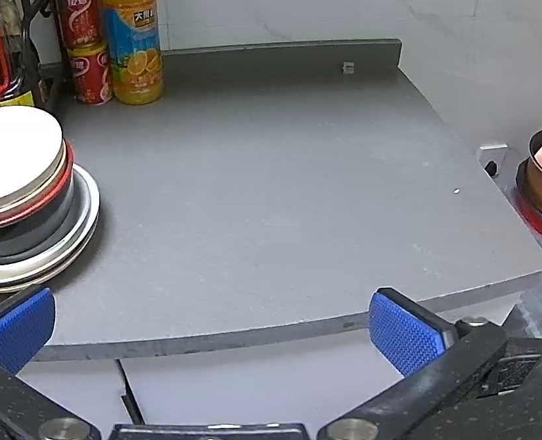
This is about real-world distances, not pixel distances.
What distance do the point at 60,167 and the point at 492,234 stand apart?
49.1 centimetres

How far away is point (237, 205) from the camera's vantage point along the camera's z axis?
57.1 centimetres

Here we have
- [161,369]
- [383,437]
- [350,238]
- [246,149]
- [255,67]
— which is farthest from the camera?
[255,67]

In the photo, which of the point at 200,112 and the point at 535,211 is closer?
the point at 200,112

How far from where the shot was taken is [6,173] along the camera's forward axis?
0.40 metres

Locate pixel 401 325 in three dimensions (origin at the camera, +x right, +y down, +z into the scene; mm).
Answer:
(33, 27, 117)

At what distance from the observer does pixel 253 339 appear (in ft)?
1.51

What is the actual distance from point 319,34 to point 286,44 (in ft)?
0.21

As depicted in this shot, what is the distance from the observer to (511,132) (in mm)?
1073

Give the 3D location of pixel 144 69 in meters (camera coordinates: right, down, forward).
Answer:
(-0.188, -0.225, 0.685)

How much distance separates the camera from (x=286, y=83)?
79.2 centimetres

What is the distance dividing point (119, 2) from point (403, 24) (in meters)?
0.51

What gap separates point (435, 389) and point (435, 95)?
38.32 inches

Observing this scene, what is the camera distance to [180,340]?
440 millimetres

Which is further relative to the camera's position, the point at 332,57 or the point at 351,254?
the point at 332,57

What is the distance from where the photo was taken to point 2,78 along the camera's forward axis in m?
0.54

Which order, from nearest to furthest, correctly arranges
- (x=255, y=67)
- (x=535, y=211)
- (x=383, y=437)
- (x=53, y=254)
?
(x=383, y=437) < (x=53, y=254) < (x=255, y=67) < (x=535, y=211)

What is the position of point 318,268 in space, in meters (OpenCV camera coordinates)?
(0.051, 0.051, 0.507)

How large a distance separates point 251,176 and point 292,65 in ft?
0.99

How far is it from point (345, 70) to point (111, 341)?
2.033 feet

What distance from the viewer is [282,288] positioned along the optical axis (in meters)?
0.49

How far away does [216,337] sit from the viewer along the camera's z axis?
446mm

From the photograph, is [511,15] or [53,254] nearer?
[53,254]
